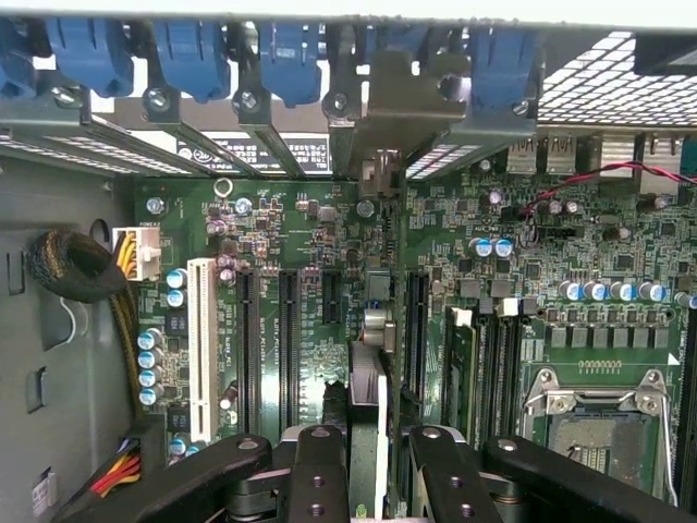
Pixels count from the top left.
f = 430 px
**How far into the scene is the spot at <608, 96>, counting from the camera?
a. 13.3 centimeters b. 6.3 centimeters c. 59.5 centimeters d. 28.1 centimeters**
a

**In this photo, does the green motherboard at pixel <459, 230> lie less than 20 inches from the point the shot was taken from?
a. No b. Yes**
b

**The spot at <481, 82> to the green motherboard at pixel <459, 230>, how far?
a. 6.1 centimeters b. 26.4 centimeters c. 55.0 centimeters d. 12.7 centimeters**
d

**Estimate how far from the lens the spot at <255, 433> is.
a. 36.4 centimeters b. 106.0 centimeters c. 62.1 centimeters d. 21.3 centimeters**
d

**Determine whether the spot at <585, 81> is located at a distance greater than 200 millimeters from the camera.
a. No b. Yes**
a

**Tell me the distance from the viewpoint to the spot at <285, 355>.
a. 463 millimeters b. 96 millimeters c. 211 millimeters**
c

